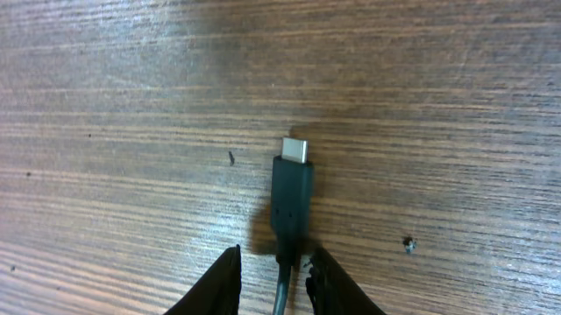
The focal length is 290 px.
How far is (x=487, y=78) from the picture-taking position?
0.228ft

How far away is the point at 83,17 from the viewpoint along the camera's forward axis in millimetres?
95

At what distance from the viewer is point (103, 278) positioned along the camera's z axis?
133mm

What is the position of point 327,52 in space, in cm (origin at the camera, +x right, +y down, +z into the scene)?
(1.4, -2.8, 7.8)

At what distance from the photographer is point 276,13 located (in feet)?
0.257

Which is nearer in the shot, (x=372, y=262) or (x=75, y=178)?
(x=372, y=262)

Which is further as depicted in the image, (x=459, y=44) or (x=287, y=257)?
(x=287, y=257)

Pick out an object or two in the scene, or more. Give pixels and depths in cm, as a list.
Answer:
- counter (438, 87): 7.3 cm

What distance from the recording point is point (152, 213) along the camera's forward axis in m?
0.112

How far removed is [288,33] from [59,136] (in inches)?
3.99

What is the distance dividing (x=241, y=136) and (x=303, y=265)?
49mm

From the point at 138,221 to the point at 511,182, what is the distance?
0.128m

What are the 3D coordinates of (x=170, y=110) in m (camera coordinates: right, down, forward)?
(-0.036, -0.016, 0.096)

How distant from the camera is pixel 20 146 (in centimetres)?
12.2

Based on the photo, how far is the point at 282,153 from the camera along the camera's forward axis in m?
0.087

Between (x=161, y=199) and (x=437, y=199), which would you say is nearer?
(x=437, y=199)

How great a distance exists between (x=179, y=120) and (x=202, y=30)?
0.099 feet

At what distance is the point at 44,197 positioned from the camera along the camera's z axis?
0.417ft
